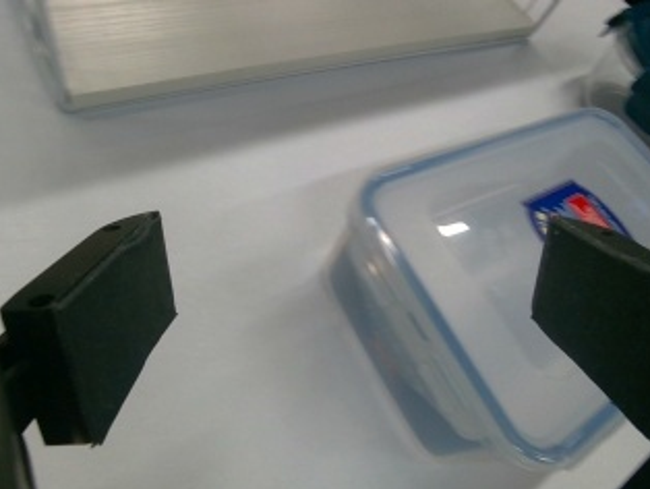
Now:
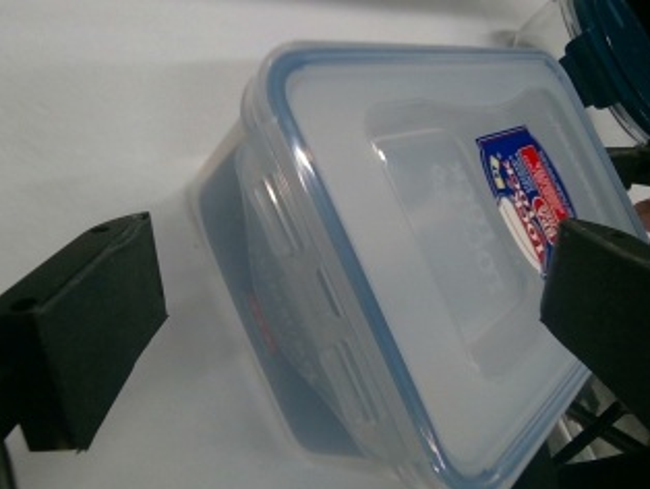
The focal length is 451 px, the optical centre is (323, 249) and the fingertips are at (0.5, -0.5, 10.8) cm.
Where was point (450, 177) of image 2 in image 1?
[500, 235]
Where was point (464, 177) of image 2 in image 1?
[512, 233]
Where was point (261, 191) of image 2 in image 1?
[366, 269]
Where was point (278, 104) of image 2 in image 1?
[368, 213]
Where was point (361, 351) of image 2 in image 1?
[444, 362]
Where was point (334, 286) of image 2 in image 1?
[421, 322]
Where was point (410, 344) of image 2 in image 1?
[480, 355]
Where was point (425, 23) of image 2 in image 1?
[491, 97]
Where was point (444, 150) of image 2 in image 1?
[493, 216]
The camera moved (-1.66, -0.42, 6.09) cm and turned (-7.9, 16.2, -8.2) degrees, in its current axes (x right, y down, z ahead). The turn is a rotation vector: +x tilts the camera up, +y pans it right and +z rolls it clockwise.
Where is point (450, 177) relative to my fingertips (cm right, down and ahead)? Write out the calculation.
Match in image 1: (500, 235)
Lens distortion: small
Without the rotation = (500, 235) rotated by (7.9, -16.2, 8.2) degrees = (370, 190)
Parallax in x = 370 − 450 = -80 px
Pixels from centre = 370 − 323 = 47 px
Depth = (focal length × move right − pixels from centre × move ahead) ÷ parallax = (451 × (-1.66) − 47 × 6.09) ÷ (-80) = (-748.66 − 286.23) ÷ (-80) = -1034.89 ÷ (-80) = 12.9 cm
Right of the camera = (x − centre x) × depth ÷ focal length = (450 − 323) × 12.9 ÷ 451 = 3.6 cm
Down from the camera = (y − centre y) × depth ÷ focal length = (177 − 249) × 12.9 ÷ 451 = -2.1 cm
Offset = (right, down, depth) − fingertips = (3.6, -2.1, 12.9) − (0.5, -0.5, 10.8) = (3.1, -1.6, 2.1) cm
Between the fingers? no
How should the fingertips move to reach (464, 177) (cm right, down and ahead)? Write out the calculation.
Match in image 1: (512, 233)
Lens distortion: small
Without the rotation = (512, 233) rotated by (7.9, -16.2, 8.2) degrees = (381, 190)
Parallax in x = 381 − 464 = -83 px
Pixels from centre = 381 − 323 = 58 px
Depth = (focal length × move right − pixels from centre × move ahead) ÷ parallax = (451 × (-1.66) − 58 × 6.09) ÷ (-83) = (-748.66 − 353.22) ÷ (-83) = -1101.88 ÷ (-83) = 13.3 cm
Right of the camera = (x − centre x) × depth ÷ focal length = (464 − 323) × 13.3 ÷ 451 = 4.2 cm
Down from the camera = (y − centre y) × depth ÷ focal length = (177 − 249) × 13.3 ÷ 451 = -2.1 cm
Offset = (right, down, depth) − fingertips = (4.2, -2.1, 13.3) − (0.5, -0.5, 10.8) = (3.7, -1.6, 2.5) cm
Between the fingers? no
